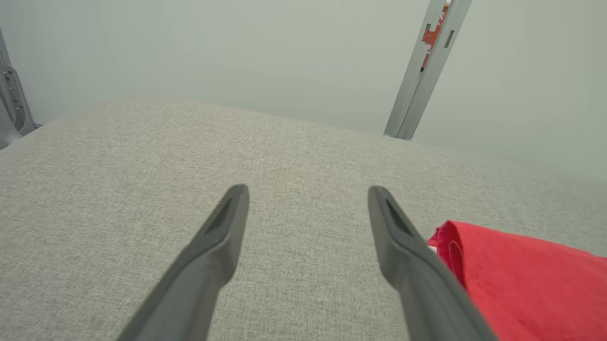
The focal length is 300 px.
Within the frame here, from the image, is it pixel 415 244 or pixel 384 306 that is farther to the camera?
pixel 384 306

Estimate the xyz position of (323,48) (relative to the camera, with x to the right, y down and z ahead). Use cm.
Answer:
(4.5, -26.9, 66.6)

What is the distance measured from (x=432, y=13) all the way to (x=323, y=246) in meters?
0.590

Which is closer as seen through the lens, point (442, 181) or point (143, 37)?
point (442, 181)

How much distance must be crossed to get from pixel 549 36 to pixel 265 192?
70.5cm

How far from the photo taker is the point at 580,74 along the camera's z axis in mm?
648

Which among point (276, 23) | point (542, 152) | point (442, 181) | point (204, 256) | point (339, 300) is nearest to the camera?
point (204, 256)

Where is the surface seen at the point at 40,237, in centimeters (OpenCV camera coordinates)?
(-18.7, 4.8, 20.4)

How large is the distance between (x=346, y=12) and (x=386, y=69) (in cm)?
15.2

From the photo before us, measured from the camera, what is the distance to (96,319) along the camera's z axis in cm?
16.7

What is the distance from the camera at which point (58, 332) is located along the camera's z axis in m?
0.158

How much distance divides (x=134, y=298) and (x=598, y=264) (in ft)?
1.074

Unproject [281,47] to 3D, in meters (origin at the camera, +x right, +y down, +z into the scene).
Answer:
(-0.049, -0.274, 0.672)

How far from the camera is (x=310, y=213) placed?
0.265 m

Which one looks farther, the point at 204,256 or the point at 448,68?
the point at 448,68

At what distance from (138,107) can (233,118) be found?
12.7 cm

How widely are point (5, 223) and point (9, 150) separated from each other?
140 mm

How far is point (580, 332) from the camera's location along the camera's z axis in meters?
0.173

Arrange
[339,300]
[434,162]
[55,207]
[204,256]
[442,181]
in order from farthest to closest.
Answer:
1. [434,162]
2. [442,181]
3. [55,207]
4. [339,300]
5. [204,256]

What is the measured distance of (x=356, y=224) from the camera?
26.2 centimetres

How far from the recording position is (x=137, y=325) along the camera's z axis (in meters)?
0.056

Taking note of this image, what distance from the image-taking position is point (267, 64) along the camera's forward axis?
695 millimetres

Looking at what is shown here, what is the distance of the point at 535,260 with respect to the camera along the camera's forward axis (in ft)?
0.686
